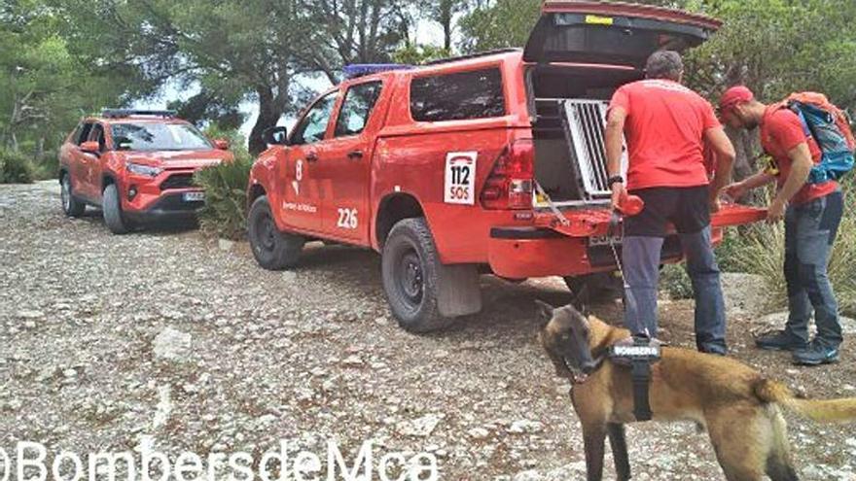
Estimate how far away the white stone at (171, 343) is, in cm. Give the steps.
Opposite edges: (151, 343), (191, 343)
Actual size ≈ 29.0 cm
Size in pixels = 191 − 151 = 40 px
Focal length ≈ 760 px
Distance from the camera = focal length × actual size / size in pixels = 760 × 29.0 / 40 = 551.0 cm
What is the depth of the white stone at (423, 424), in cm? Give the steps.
Opposite edges: (397, 431), (444, 415)
Actual size ≈ 26.9 cm
Size in pixels = √((444 − 397)² + (431 − 415)²) = 50 px
Distance from the camera = focal length × actual size / size in pixels = 760 × 26.9 / 50 = 408.9 cm
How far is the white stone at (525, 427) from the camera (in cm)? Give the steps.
Opposite edges: (507, 429), (543, 426)
Actual size ≈ 19.7 cm
Size in pixels = √((543 − 507)² + (429 − 426)²) = 36 px
Distance from the camera = focal length × actual size / size in pixels = 760 × 19.7 / 36 = 415.9 cm
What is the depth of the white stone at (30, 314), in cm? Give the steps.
Opposite edges: (16, 314), (44, 314)
Actual size ≈ 22.6 cm
Size in pixels = 44 − 16 = 28 px
Distance from the camera = focal length × actual size / size in pixels = 760 × 22.6 / 28 = 613.4 cm
